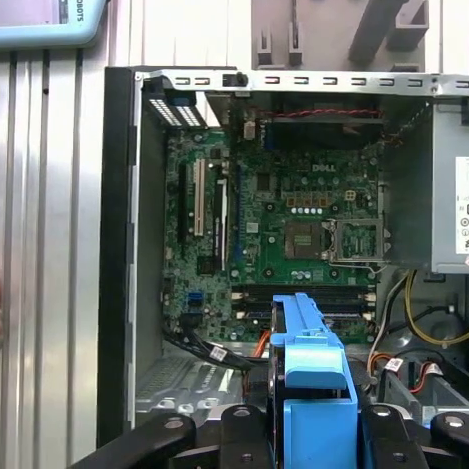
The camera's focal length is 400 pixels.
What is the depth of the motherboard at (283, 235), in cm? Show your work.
True size ≈ 24.6 cm
Endpoints: (165, 231), (385, 239)
Size in the image = √((385 − 165)² + (239 − 231)²) = 220 px
Depth = focal length × true size ÷ size in the image = 400 × 24.6 ÷ 220 = 44.7 cm
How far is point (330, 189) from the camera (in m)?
0.455
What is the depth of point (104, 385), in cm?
29.6
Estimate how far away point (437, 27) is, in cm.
48.3
